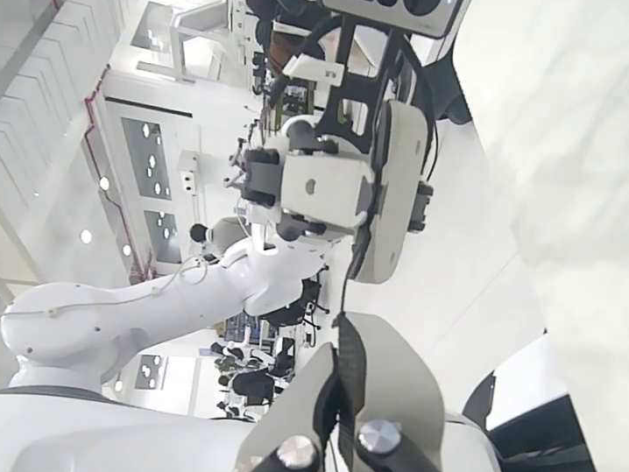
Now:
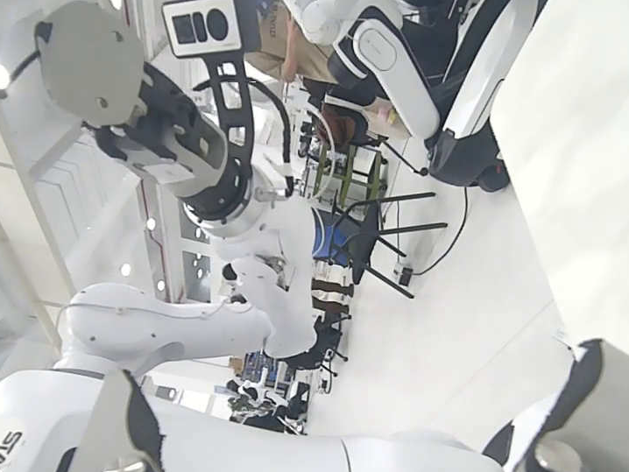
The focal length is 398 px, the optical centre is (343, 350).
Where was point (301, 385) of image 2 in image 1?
[286, 340]
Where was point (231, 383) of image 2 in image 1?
[215, 346]
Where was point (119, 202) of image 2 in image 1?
[65, 161]
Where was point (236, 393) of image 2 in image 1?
[221, 355]
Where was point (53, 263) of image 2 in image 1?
[5, 237]
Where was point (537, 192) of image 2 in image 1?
[506, 155]
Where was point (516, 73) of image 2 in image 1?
[479, 6]
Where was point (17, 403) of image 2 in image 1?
out of view
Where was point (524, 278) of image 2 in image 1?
[500, 217]
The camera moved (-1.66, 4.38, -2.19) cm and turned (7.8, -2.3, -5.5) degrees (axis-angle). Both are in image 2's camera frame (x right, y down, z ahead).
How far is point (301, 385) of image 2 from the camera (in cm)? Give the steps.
In image 1: (286, 340)
Lens distortion: small
Corrected for the turn = (286, 340) rotated by (-7.8, 2.3, 5.5) degrees = (301, 390)
Parallax in y = 390 - 385 = 5 px, too small to triangulate
Depth by eye ≈ 475.9 cm
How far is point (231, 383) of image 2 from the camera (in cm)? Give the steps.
In image 1: (215, 346)
Lens distortion: small
Corrected for the turn = (215, 346) rotated by (-7.8, 2.3, 5.5) degrees = (230, 389)
Parallax in y = 389 - 383 = 6 px, too small to triangulate
Depth by eye ≈ 494.4 cm
